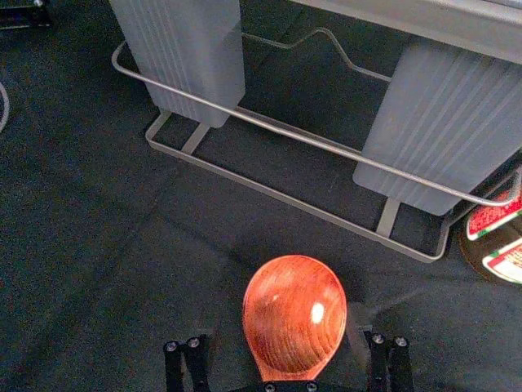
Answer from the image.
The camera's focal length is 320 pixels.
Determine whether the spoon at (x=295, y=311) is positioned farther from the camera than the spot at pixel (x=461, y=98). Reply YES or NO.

YES

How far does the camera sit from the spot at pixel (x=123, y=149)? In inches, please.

It's roughly 10.7 in from the lens.

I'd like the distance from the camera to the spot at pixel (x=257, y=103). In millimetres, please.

I'd say 296 mm.

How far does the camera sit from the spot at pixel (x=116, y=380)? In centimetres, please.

About 19.7 cm.

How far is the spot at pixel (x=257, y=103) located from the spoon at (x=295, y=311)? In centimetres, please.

Close to 18.6 cm.

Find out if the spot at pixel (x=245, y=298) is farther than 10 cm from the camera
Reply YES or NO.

YES

